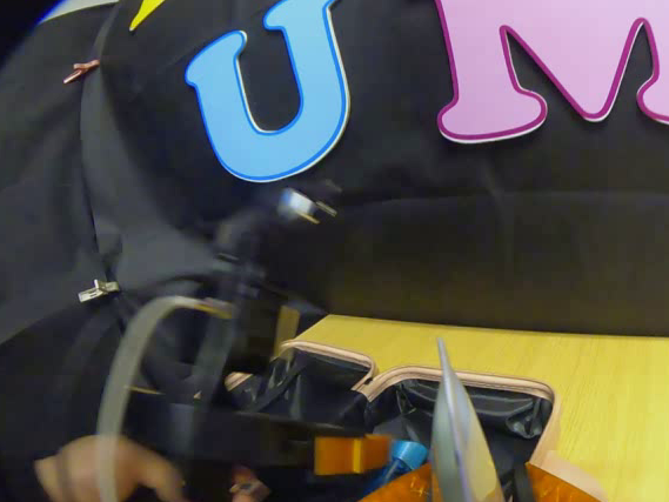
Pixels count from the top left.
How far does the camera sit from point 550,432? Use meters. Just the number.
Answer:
0.244
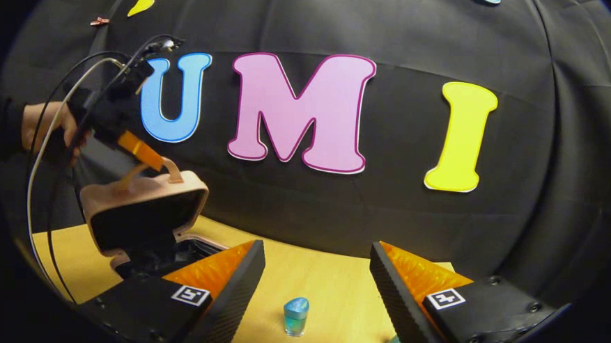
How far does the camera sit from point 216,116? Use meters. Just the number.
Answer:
0.570
